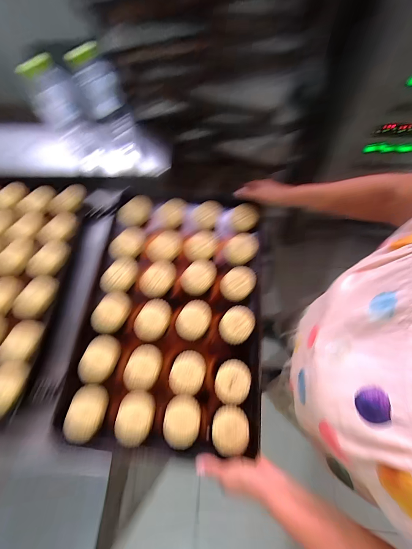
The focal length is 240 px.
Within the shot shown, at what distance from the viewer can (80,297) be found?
608mm

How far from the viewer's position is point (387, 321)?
0.840 ft

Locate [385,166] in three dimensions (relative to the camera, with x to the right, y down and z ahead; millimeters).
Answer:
(682, -410, 919)

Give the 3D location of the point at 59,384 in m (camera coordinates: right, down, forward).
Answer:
(-0.317, 0.239, 0.525)

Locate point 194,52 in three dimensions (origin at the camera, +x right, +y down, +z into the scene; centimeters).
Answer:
(-2.9, -59.2, 64.4)

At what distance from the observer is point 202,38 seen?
2.048 ft

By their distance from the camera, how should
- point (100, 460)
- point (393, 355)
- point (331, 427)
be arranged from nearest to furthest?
point (393, 355) → point (331, 427) → point (100, 460)

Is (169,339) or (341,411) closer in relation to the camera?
(341,411)

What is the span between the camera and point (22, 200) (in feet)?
2.144

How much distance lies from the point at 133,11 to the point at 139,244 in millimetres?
604

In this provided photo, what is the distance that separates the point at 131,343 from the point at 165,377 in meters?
0.109

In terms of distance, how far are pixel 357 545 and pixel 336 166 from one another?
3.371ft

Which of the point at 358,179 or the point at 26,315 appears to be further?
the point at 26,315

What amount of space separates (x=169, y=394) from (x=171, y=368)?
4.6 centimetres

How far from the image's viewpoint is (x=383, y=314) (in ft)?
0.856

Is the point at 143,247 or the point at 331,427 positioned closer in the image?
the point at 331,427

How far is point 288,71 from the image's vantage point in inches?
29.41

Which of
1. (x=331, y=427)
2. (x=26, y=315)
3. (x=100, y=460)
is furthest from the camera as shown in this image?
(x=26, y=315)

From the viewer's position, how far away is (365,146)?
2.820 feet

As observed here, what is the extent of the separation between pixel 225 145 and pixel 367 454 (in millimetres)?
952

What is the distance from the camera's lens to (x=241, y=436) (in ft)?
1.465

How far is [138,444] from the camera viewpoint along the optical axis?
17.39 inches

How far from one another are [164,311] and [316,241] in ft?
4.320
